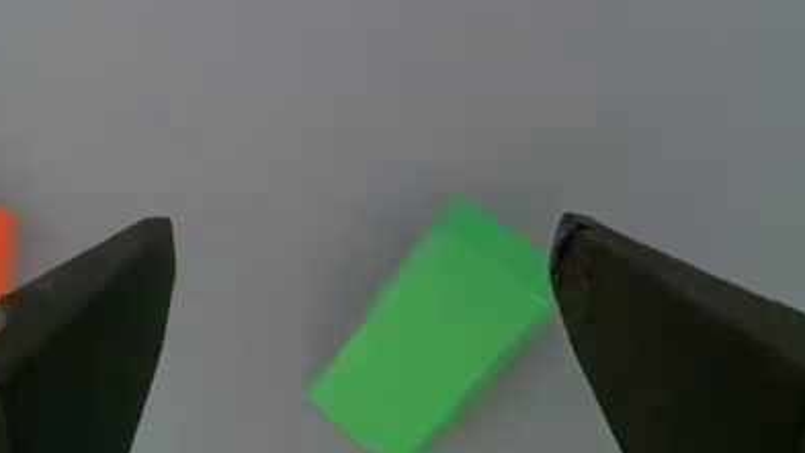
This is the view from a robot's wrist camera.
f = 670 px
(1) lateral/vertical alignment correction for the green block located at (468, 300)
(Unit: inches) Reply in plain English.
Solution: The alignment correction needed for the green block located at (468, 300) in the tool frame is 1.0in right and 1.1in down.
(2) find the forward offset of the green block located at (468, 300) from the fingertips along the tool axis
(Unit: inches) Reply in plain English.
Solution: The green block located at (468, 300) lies ahead of the gripper tips, along the gripper axis, by 1.2in.
